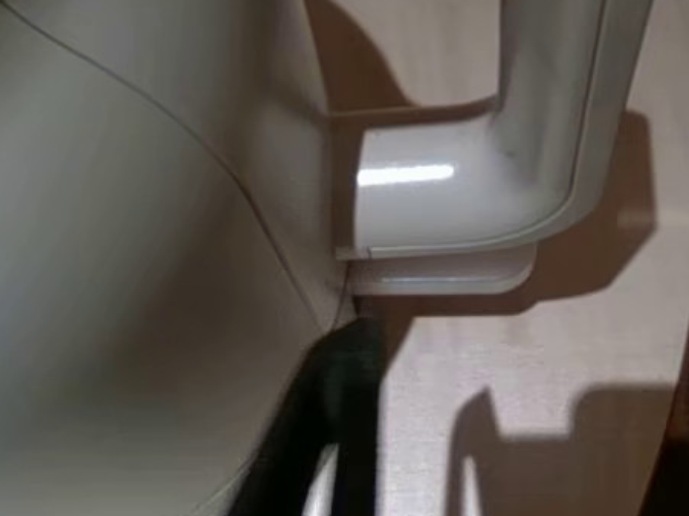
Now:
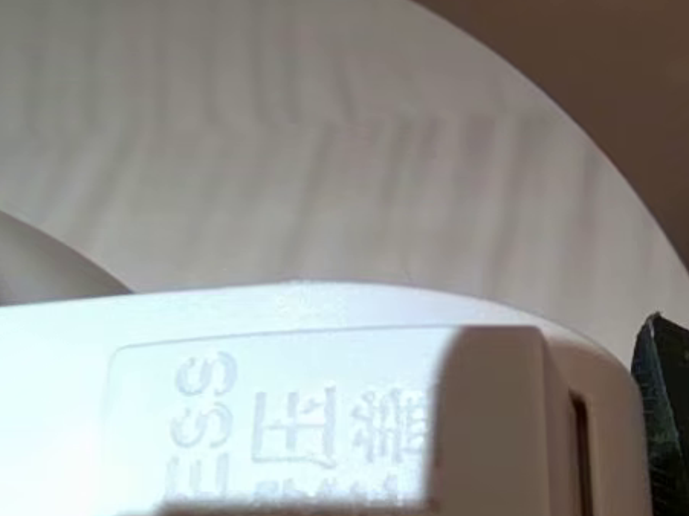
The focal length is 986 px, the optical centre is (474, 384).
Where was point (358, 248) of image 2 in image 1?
out of view
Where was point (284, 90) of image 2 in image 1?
out of view
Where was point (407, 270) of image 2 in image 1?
out of view
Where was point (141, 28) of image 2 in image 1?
out of view
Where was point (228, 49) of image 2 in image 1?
out of view
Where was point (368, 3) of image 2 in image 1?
out of view
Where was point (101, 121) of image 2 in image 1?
out of view
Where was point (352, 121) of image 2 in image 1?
out of view
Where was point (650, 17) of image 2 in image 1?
out of view
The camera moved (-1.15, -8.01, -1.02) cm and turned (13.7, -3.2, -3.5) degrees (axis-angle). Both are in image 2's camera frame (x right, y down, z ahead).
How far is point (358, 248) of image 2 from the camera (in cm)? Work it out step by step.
Same point in image 1: out of view, so can't triangulate
Depth by eye: about 33.5 cm
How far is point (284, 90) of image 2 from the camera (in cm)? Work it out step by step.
Same point in image 1: out of view, so can't triangulate
Depth by eye: about 37.4 cm
